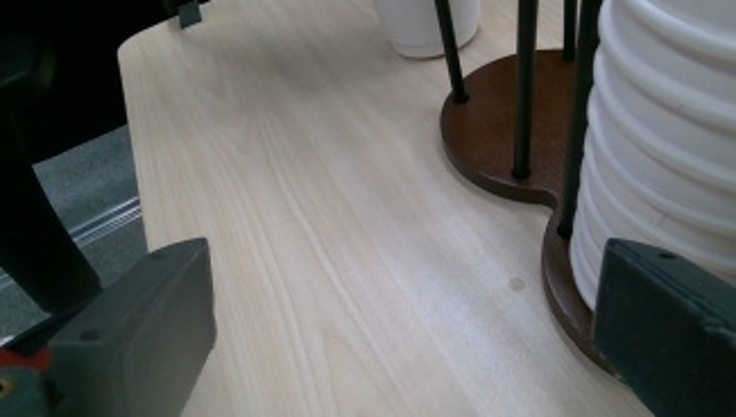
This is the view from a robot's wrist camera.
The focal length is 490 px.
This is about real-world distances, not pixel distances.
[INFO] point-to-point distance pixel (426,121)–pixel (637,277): 21 cm.
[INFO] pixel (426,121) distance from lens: 28 cm.
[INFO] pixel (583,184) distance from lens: 16 cm.
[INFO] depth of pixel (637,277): 8 cm.
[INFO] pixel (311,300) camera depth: 22 cm.
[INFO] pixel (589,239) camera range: 16 cm.
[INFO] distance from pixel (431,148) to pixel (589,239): 12 cm.
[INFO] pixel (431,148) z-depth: 27 cm.
